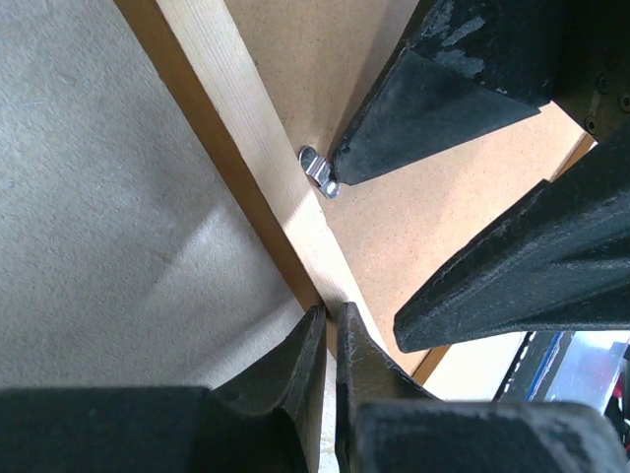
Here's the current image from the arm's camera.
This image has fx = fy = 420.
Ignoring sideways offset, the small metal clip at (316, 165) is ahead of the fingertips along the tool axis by 2.9 centimetres.
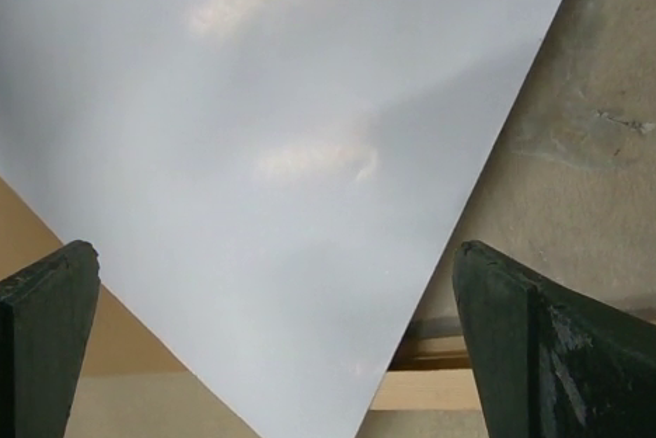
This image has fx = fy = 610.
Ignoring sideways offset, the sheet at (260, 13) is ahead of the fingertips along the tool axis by 10.1 centimetres.
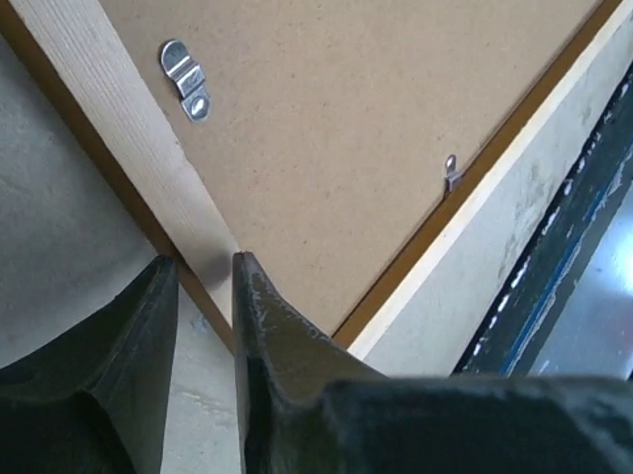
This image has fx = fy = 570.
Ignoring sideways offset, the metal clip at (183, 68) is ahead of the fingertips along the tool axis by 3.3 centimetres.
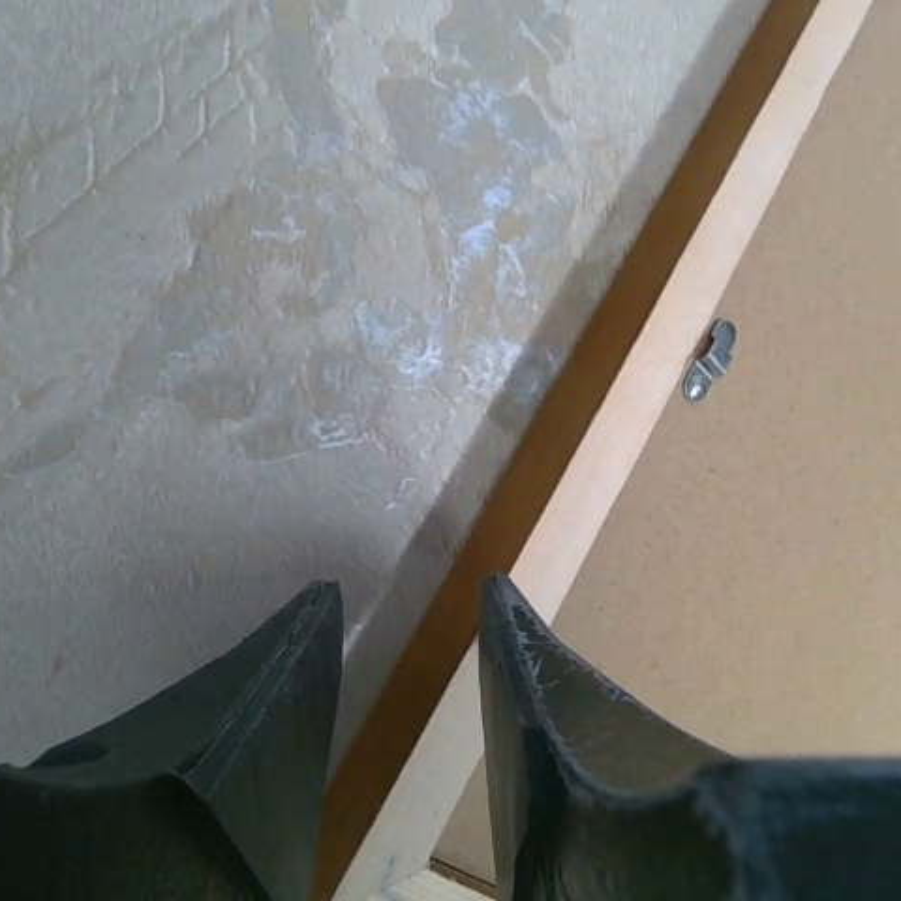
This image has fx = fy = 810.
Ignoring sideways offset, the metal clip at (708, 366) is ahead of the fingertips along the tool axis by 6.7 centimetres.
